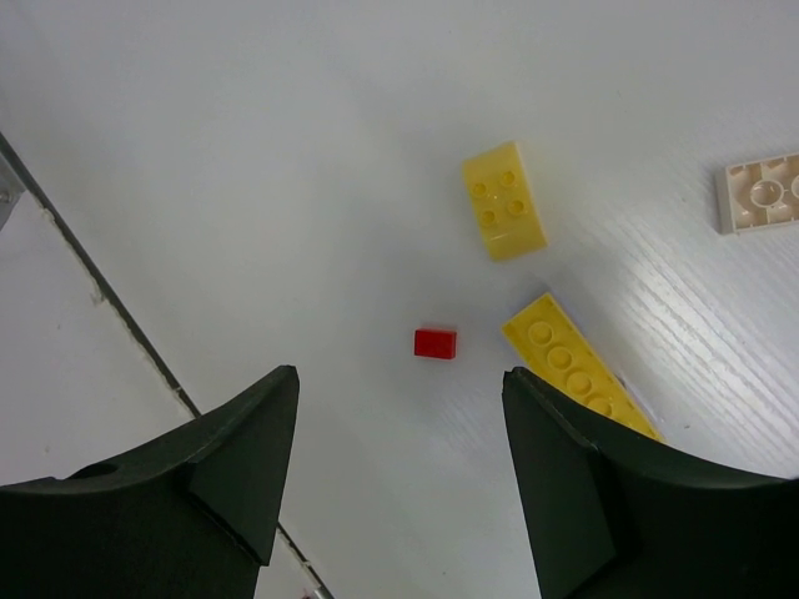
If the image is revealed gradually from the bottom up, which of the square yellow brick near x=506, y=200 or the tiny red brick near x=435, y=343 appears first? the tiny red brick
If I exchange the positions of the tiny red brick near x=435, y=343 and the long yellow brick near x=577, y=382, which way does the long yellow brick near x=577, y=382 travel in this photo, right or left? left
If a tool sweeps the long yellow brick near x=577, y=382 rightward in the camera image, does the long yellow brick near x=577, y=382 get closer to the tiny red brick near x=435, y=343? no
If pixels are streamed from the bottom row upward, does the square yellow brick near x=506, y=200 arrive after the long yellow brick near x=577, y=382? yes
